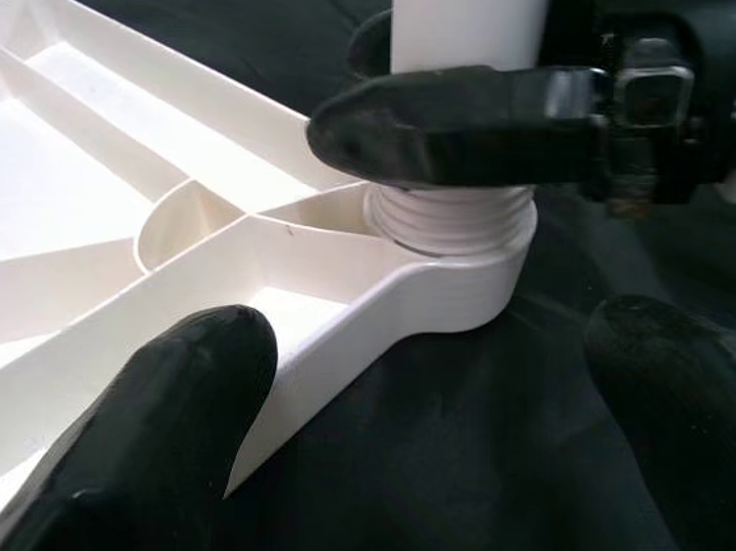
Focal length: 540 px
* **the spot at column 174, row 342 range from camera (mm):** 75
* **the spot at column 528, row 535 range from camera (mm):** 137
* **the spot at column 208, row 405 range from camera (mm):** 74
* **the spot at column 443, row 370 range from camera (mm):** 167
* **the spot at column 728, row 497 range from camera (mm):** 62
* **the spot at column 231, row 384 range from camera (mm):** 80
